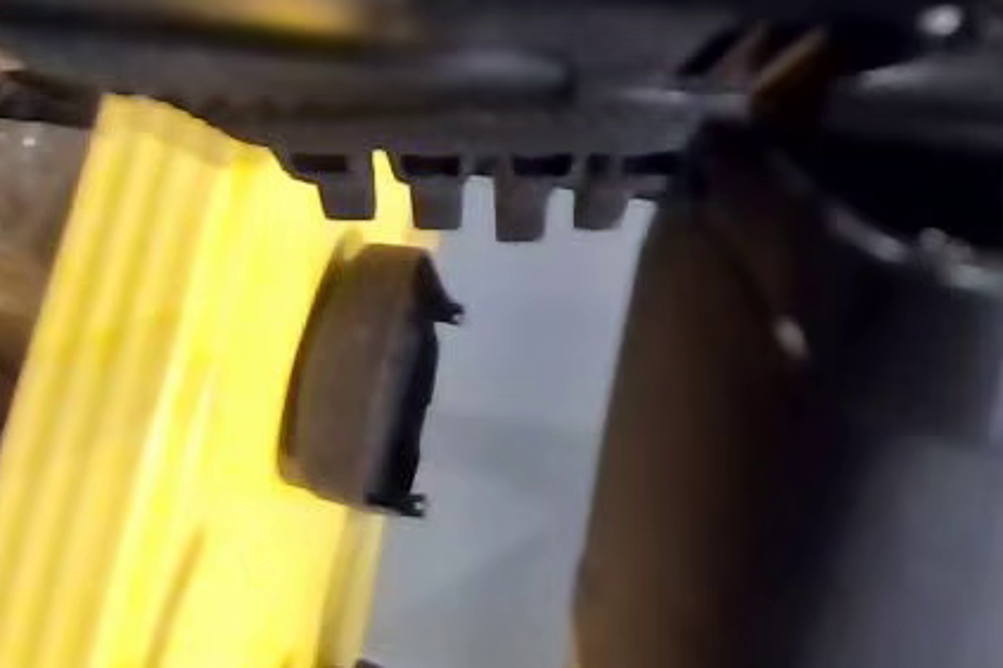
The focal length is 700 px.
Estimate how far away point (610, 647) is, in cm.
6.8
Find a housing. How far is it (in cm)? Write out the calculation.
Location: (361, 380)
Edge pixels: (344, 503), (394, 245)
Apparent size = √((394 - 344)² + (503 - 245)²) = 263 px
True size ≈ 12.7 cm
Depth = focal length × true size / apparent size = 700 × 12.7 / 263 = 33.8 cm
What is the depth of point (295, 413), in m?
0.333
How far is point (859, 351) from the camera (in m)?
0.044
